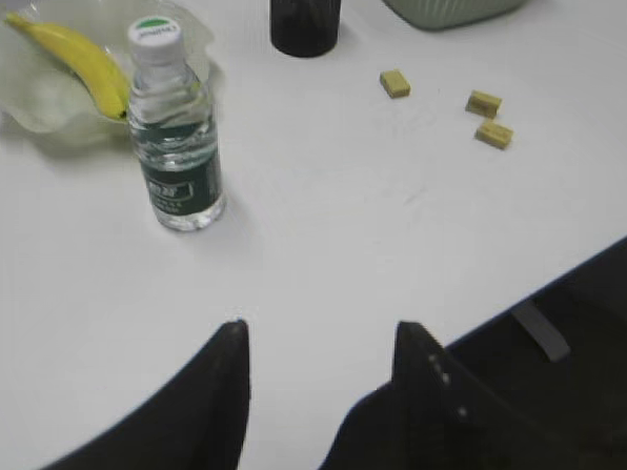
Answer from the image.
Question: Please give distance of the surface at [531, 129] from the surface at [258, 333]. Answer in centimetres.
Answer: 34.5cm

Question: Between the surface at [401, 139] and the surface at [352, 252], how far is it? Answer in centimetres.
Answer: 14.5cm

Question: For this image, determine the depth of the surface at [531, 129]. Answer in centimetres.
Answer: 51.9cm

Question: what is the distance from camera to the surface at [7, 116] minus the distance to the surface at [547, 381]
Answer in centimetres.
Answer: -63.1cm

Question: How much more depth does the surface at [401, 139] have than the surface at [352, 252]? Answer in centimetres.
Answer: 8.2cm

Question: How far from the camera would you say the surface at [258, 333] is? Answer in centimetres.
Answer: 37.0cm

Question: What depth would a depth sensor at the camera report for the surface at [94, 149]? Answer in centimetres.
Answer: 46.3cm

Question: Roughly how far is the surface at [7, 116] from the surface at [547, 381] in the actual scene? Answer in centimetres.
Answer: 108.4cm

